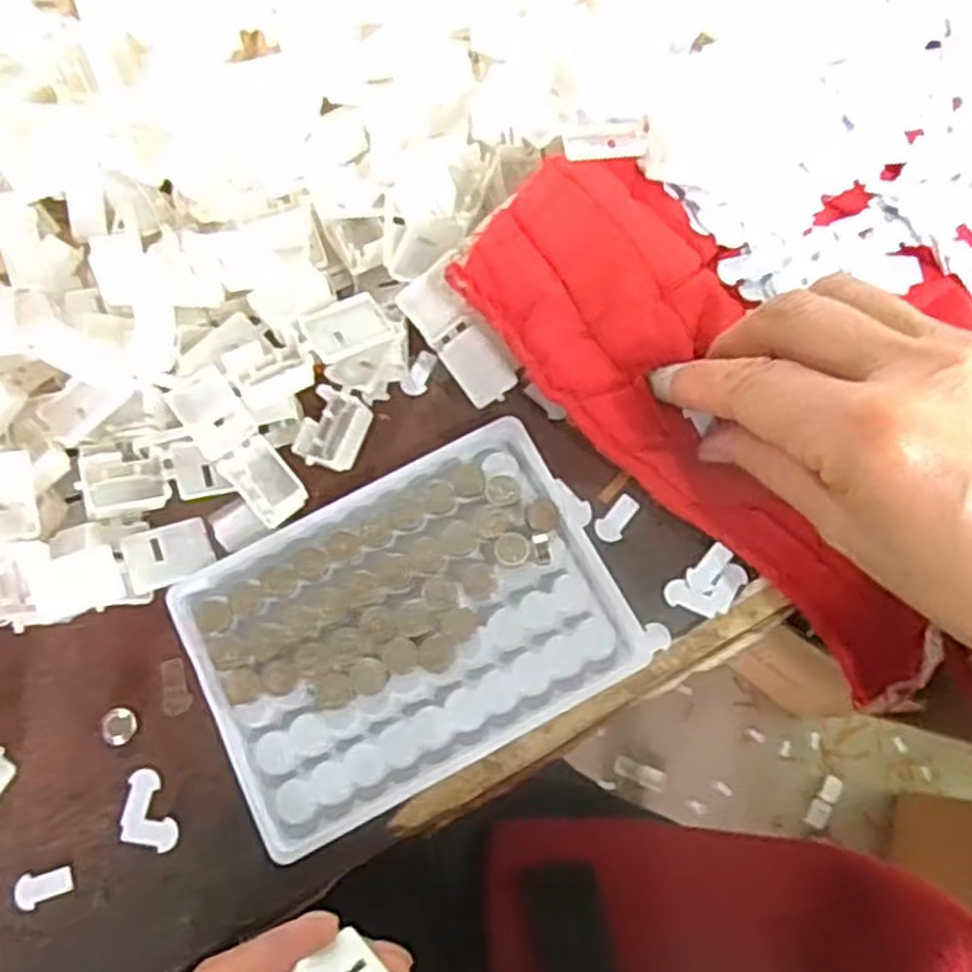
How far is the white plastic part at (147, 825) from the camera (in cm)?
26.4
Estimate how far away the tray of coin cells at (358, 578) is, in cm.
27.4
